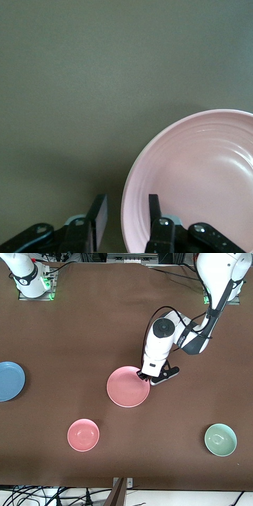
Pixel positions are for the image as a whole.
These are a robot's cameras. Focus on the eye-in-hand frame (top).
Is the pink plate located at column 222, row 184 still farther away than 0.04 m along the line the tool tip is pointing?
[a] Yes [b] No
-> a
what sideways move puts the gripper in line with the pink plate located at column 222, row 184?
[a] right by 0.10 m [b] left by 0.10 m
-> a
